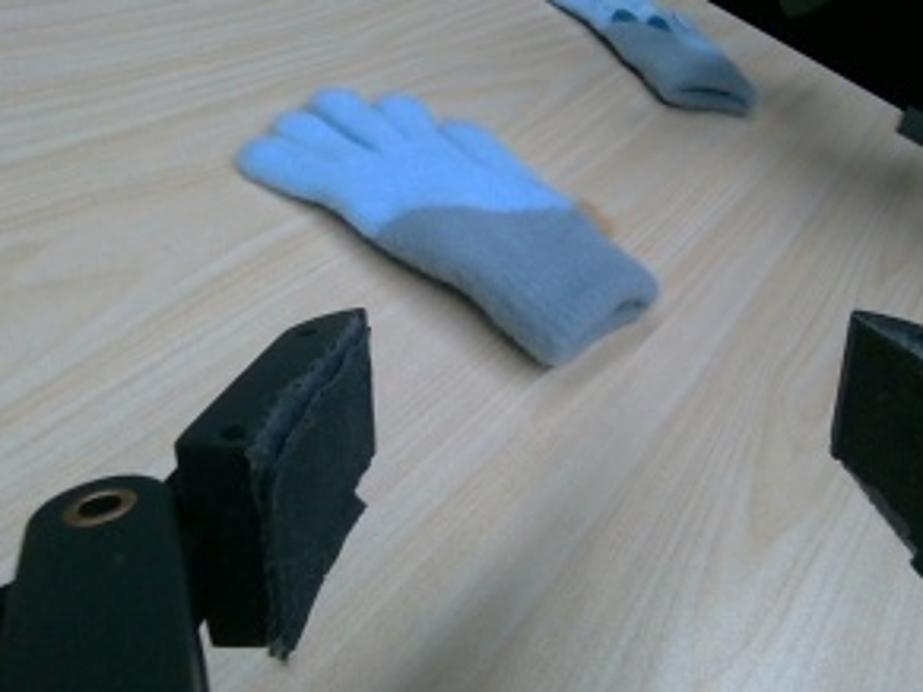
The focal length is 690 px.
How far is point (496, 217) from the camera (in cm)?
21.3
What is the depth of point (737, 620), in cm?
16.1
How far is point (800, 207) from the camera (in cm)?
30.6
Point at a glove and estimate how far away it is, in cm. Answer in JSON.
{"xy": [417, 176], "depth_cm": 22.2}
